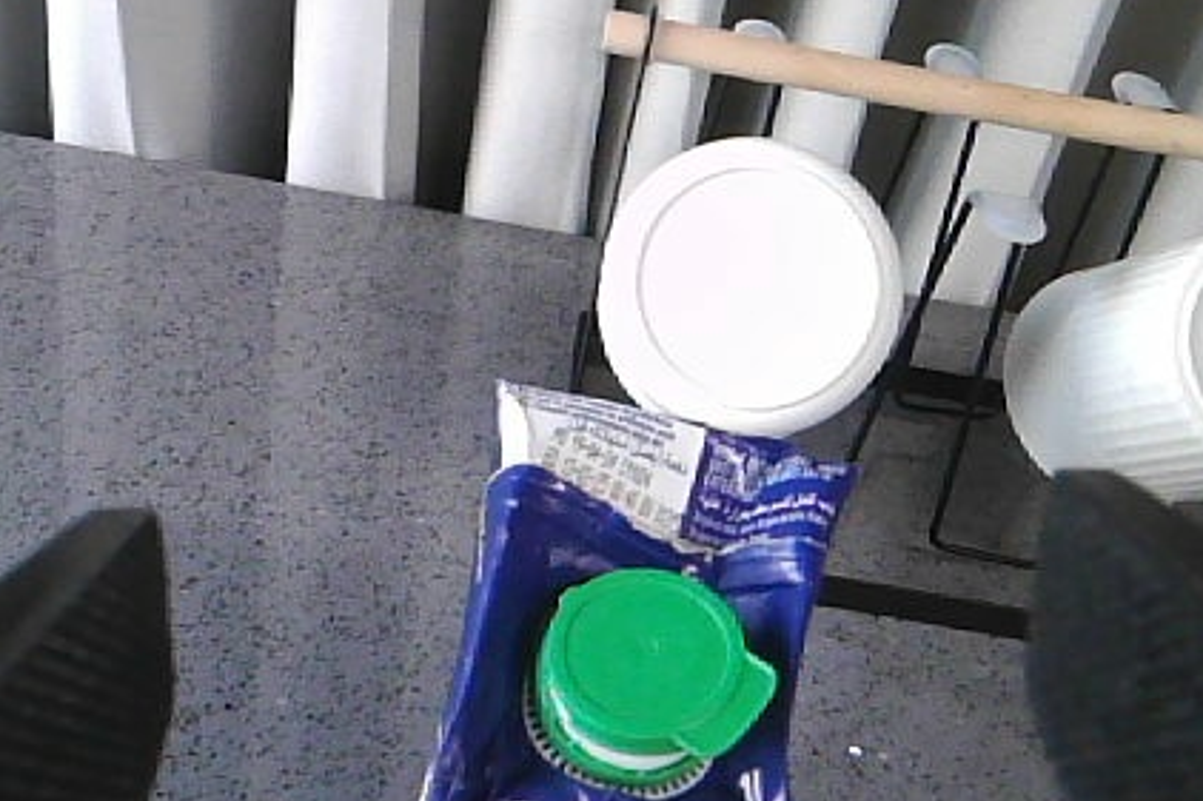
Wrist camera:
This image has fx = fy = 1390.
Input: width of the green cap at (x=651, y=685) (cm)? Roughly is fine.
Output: approximately 3 cm
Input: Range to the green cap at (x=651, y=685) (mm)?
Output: approximately 211 mm
